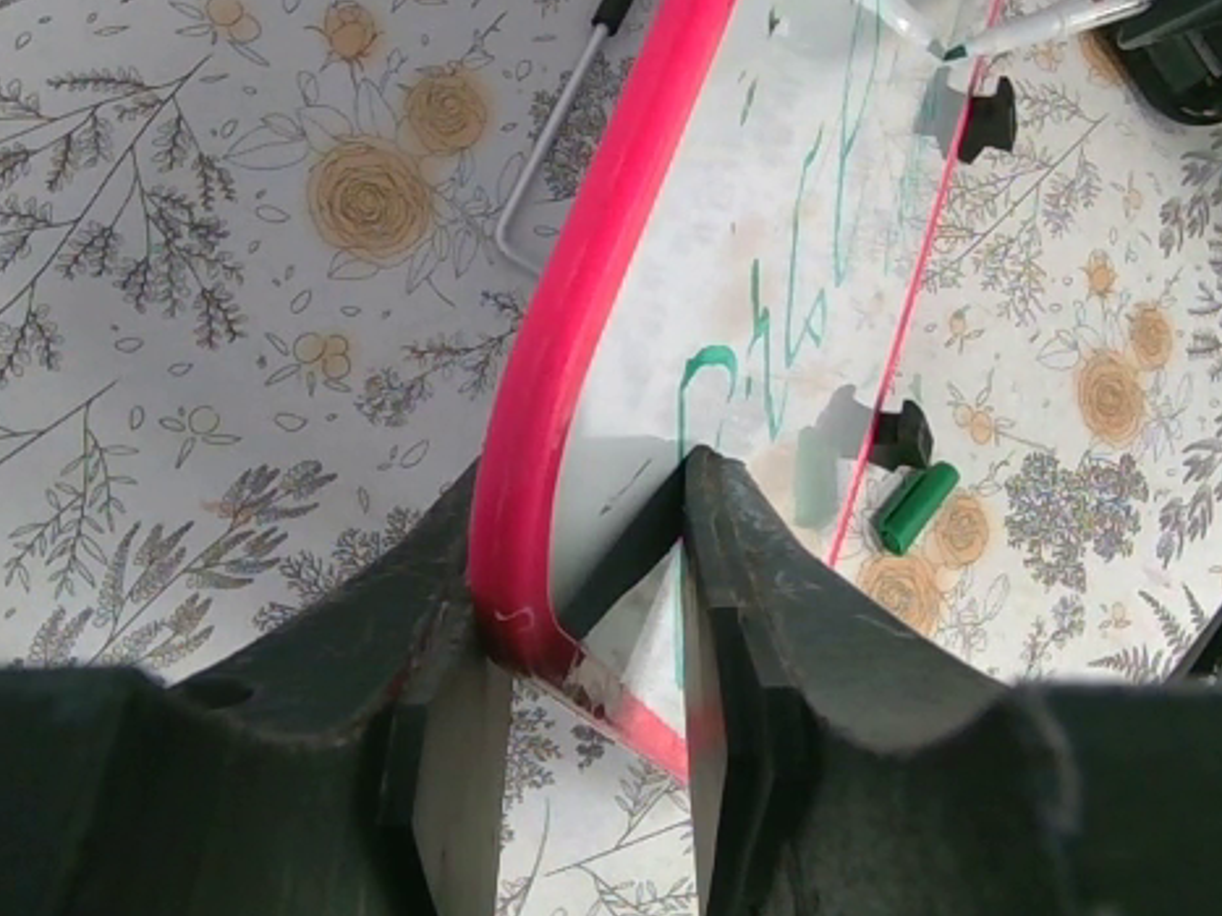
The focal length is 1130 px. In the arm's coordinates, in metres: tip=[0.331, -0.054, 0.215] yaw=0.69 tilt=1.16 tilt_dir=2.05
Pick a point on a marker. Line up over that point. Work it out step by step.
Marker: at (1118, 1)
Spot straight below the gripper: (611, 483)
Error right in the image ≈ 0.189 m
Error up in the image ≈ 0.153 m
Image right, in the arm's axes = (cos(yaw), sin(yaw)) = (cos(0.69), sin(0.69)) = (0.771, 0.637)
Image up, in the arm's axes = (-sin(yaw), cos(yaw)) = (-0.637, 0.771)
Move = error right × image right + error up × image up = 0.189 × (0.771, 0.637) + 0.153 × (-0.637, 0.771) = (0.048, 0.238) m
Goal = tip + move = (0.331, -0.054) + (0.048, 0.238) = (0.379, 0.184) m
Length of the move = √(0.048² + 0.238²) = 0.243 m
Lined up before the move (within 0.02 m)? 0.243 ≥ 0.02, so no
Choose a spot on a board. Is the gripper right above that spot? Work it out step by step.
Board: at (726, 291)
Spot straight below the gripper: (611, 483)
Error right in the image ≈ 0.007 m
Error up in the image ≈ 0.023 m
Image right, in the arm's axes = (cos(yaw), sin(yaw)) = (cos(0.69), sin(0.69)) = (0.771, 0.637)
Image up, in the arm's axes = (-sin(yaw), cos(yaw)) = (-0.637, 0.771)
Move = error right × image right + error up × image up = 0.007 × (0.771, 0.637) + 0.023 × (-0.637, 0.771) = (-0.009, 0.022) m
Goal = tip + move = (0.331, -0.054) + (-0.009, 0.022) = (0.322, -0.032) m
Length of the move = √((-0.009)² + 0.022²) = 0.024 m
Lined up (within 0.02 m)? 0.024 ≥ 0.02, so no
